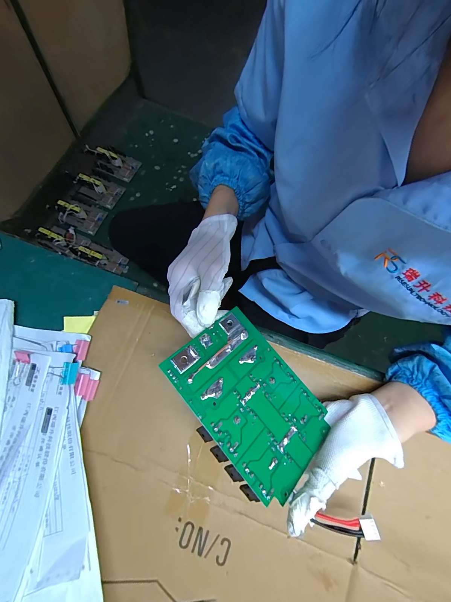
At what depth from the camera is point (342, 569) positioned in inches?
10.37

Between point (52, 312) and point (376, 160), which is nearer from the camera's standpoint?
point (376, 160)

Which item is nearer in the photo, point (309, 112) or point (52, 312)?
point (309, 112)

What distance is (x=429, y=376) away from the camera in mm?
272

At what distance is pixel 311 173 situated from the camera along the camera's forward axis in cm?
23.2

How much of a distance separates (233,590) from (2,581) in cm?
23.5

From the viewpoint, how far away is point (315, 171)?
228 mm

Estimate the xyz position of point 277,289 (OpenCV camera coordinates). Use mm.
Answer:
(92, -20, 421)

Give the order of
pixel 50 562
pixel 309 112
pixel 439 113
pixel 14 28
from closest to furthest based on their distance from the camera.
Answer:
1. pixel 439 113
2. pixel 309 112
3. pixel 50 562
4. pixel 14 28

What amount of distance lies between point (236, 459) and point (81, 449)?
0.191 m

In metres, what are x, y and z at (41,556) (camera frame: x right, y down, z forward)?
(-0.191, 0.266, 0.247)

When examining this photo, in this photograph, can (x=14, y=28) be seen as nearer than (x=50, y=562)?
No

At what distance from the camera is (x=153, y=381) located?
1.041 ft

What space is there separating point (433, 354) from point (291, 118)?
30.0cm

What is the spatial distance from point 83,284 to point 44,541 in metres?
0.301

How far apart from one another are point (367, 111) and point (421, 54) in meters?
0.033

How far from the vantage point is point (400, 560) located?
0.263m

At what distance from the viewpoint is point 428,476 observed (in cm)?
28.7

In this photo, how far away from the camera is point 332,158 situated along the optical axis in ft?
0.684

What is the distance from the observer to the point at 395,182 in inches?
7.00

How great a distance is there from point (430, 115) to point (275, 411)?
0.263 meters

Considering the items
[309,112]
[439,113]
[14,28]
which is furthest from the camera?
[14,28]

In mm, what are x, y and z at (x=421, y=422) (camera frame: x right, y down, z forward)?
(214, 133, 260)
